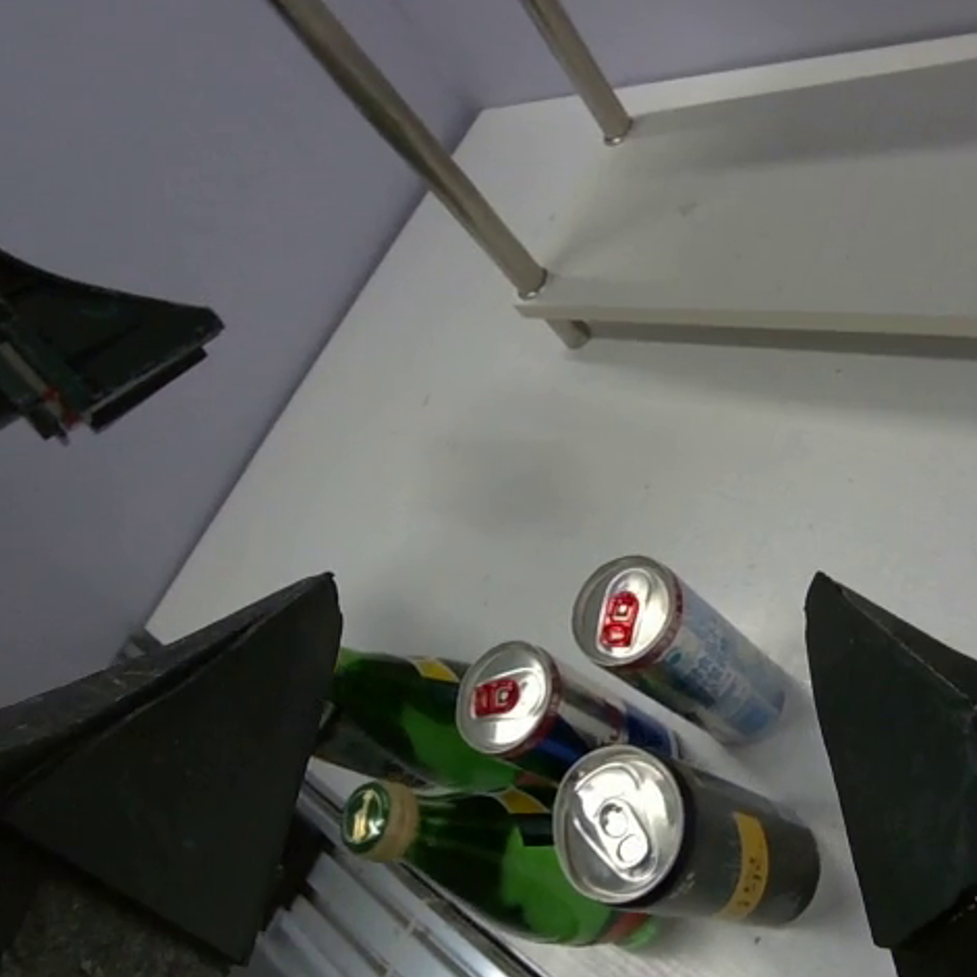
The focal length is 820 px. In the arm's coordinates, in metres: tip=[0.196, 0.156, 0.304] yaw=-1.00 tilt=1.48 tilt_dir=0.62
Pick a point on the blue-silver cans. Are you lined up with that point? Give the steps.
Blue-silver cans: pixel (633, 617)
Where the gripper would land if lowered vertically: (947, 851)
Offset right in the picture ≈ -0.080 m
Offset up in the picture ≈ 0.080 m
Picture right, in the arm's axes = (cos(yaw), sin(yaw)) = (cos(-1.00), sin(-1.00)) = (0.540, -0.841)
Picture up, in the arm's axes = (-sin(yaw), cos(yaw)) = (0.841, 0.540)
Move = offset right × picture right + offset up × picture up = -0.080 × (0.540, -0.841) + 0.080 × (0.841, 0.540) = (0.024, 0.110) m
Goal = tip + move = (0.196, 0.156) + (0.024, 0.110) = (0.220, 0.266) m
Length of the move = √(0.024² + 0.110²) = 0.113 m
Lined up (within 0.02 m)? 0.113 ≥ 0.02, so no
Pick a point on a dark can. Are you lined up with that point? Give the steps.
Dark can: pixel (633, 820)
Where the gripper would land if lowered vertically: (947, 851)
Offset right in the picture ≈ -0.074 m
Offset up in the picture ≈ -0.005 m (as if seen from straight overhead; perspective puts the point's pixel above the landing spot)
Picture right, in the arm's axes = (cos(yaw), sin(yaw)) = (cos(-1.00), sin(-1.00)) = (0.540, -0.841)
Picture up, in the arm's axes = (-sin(yaw), cos(yaw)) = (0.841, 0.540)
Move = offset right × picture right + offset up × picture up = -0.074 × (0.540, -0.841) + (-0.005) × (0.841, 0.540) = (-0.044, 0.060) m
Goal = tip + move = (0.196, 0.156) + (-0.044, 0.060) = (0.152, 0.216) m
Length of the move = √((-0.044)² + 0.060²) = 0.074 m
Lined up (within 0.02 m)? 0.074 ≥ 0.02, so no
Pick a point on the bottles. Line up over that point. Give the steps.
Bottles: pixel (478, 861)
Where the gripper would land if lowered vertically: (947, 851)
Offset right in the picture ≈ -0.157 m
Offset up in the picture ≈ -0.010 m
Picture right, in the arm's axes = (cos(yaw), sin(yaw)) = (cos(-1.00), sin(-1.00)) = (0.540, -0.841)
Picture up, in the arm's axes = (-sin(yaw), cos(yaw)) = (0.841, 0.540)
Move = offset right × picture right + offset up × picture up = -0.157 × (0.540, -0.841) + (-0.010) × (0.841, 0.540) = (-0.093, 0.127) m
Goal = tip + move = (0.196, 0.156) + (-0.093, 0.127) = (0.103, 0.283) m
Length of the move = √((-0.093)² + 0.127²) = 0.157 m
Lined up already (within 0.02 m)? 0.157 ≥ 0.02, so no
